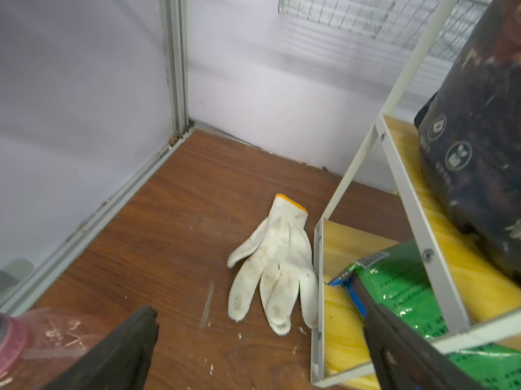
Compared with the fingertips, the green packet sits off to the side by 141 mm right.
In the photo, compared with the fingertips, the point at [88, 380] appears lower.
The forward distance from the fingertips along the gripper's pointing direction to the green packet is 109 mm.
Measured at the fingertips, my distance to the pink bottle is 143 mm.
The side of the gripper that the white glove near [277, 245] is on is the right.
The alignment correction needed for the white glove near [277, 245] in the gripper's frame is 30 mm right and 125 mm down.
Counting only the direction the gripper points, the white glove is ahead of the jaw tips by 195 mm.
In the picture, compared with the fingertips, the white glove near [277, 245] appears higher.
